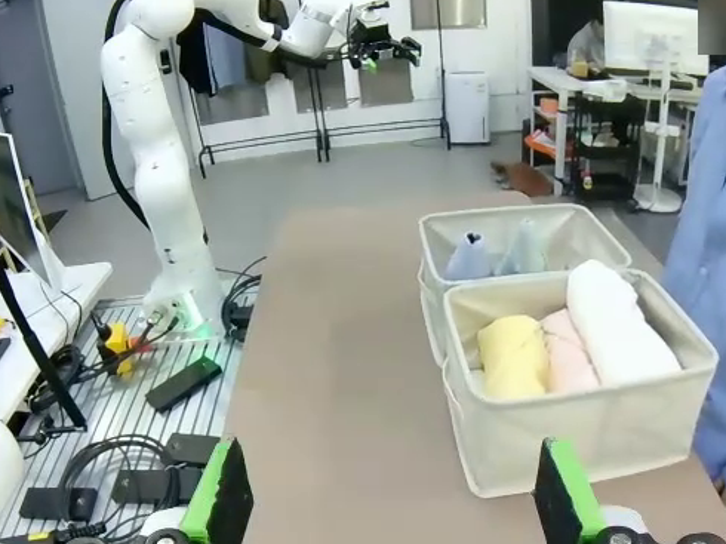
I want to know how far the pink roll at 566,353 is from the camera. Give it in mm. 626
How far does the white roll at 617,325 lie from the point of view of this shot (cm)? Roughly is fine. 58
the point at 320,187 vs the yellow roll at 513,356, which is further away point at 320,187
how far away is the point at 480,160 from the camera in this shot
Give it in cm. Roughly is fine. 411
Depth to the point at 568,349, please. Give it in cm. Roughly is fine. 63
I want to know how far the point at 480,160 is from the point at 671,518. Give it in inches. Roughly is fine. 152
